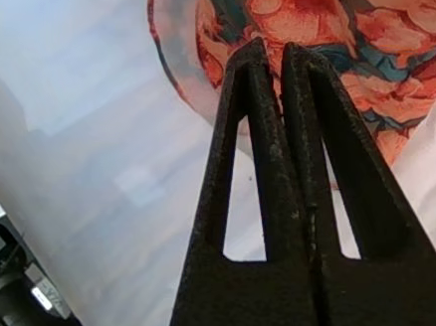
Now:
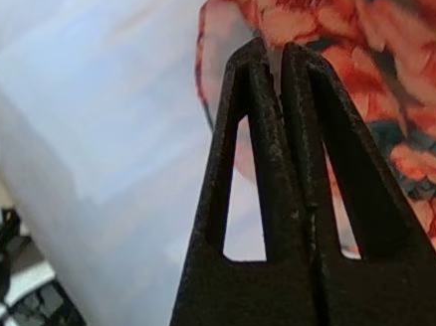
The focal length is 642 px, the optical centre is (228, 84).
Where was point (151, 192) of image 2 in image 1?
[102, 124]
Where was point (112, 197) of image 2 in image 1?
[63, 129]
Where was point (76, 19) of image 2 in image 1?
out of view
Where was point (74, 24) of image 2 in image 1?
out of view
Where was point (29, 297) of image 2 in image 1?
out of view
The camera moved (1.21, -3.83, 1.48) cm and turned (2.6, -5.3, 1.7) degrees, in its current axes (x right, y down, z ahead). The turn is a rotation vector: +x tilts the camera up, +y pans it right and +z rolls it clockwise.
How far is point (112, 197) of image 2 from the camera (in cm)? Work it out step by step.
In image 1: (63, 129)
Lens distortion: small
Corrected for the turn = (63, 129) rotated by (-2.6, 5.3, -1.7) degrees = (126, 161)
Disparity in y = 161 - 197 = -36 px
Pixels from centre = 161 - 84 = 77 px
Depth = (focal length * move down - pixels from centre * move ahead) / disparity = (642 * (-3.83) - 77 * 1.48) / (-36) = (-2458.86 - 113.96) / (-36) = -2572.82 / (-36) = 71.5 cm
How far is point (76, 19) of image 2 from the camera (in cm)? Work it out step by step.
In image 1: out of view, so can't triangulate
Depth: about 79.0 cm
